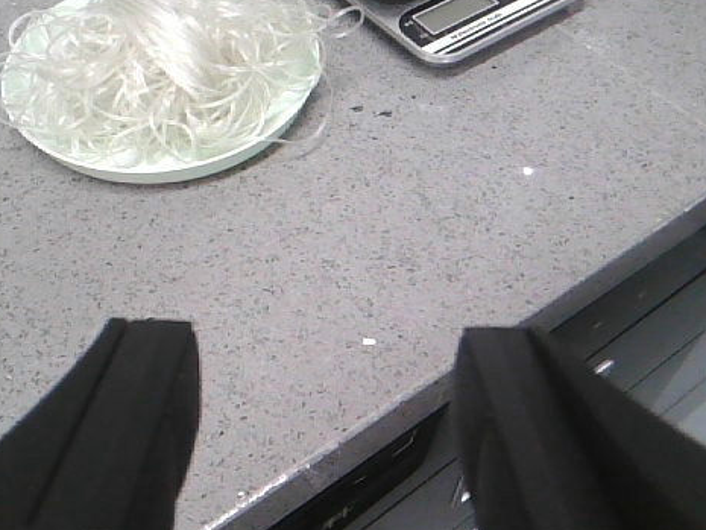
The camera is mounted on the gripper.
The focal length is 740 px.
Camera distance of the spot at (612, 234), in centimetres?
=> 38.3 cm.
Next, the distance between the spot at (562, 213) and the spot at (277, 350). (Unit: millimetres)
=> 165 mm.
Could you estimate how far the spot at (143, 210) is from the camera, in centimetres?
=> 38.9 cm.
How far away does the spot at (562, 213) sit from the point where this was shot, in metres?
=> 0.391 m.
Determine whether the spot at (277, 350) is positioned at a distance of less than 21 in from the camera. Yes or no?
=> Yes.
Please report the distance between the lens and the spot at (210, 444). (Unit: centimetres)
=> 31.6 cm.
